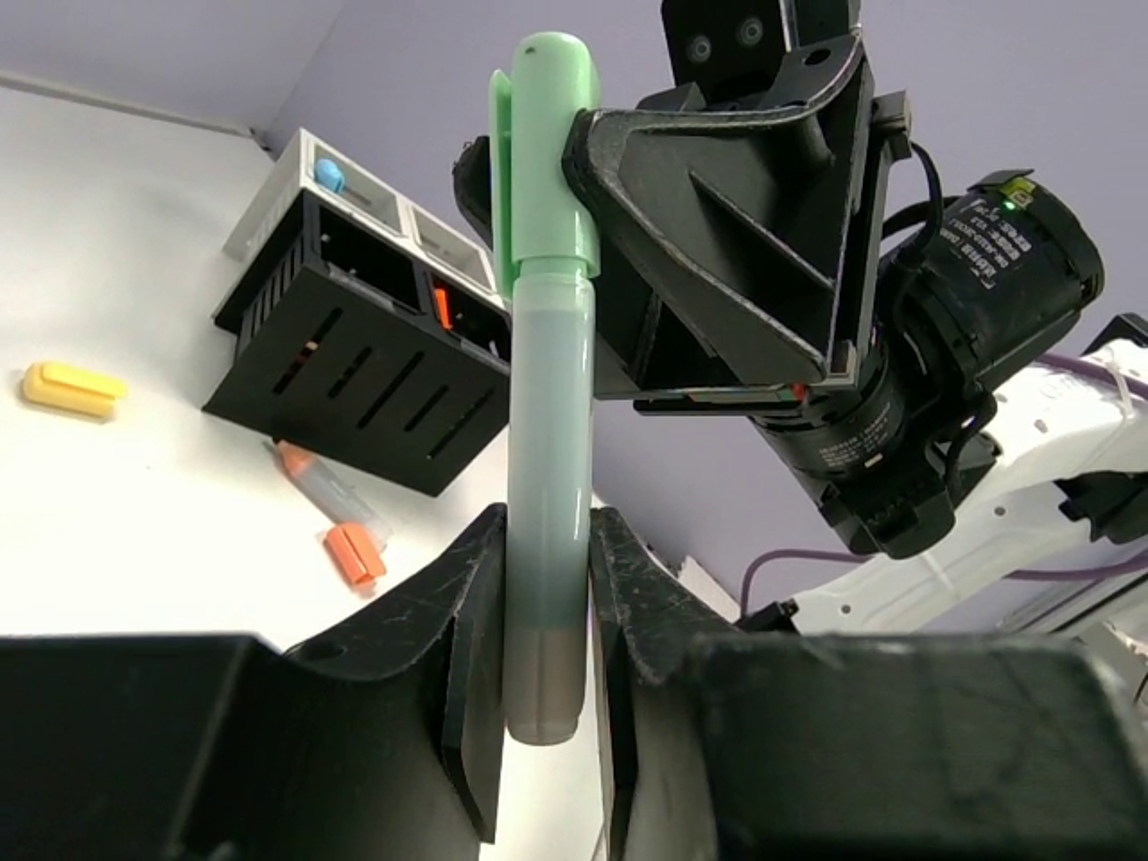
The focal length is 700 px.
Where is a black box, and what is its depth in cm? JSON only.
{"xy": [359, 366], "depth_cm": 46.4}
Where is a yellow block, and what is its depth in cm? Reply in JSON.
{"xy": [72, 388], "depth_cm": 37.4}
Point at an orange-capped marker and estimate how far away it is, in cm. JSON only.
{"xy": [338, 530], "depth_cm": 44.8}
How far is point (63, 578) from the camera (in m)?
0.319
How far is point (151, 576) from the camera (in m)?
0.350
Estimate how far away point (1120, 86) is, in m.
0.608
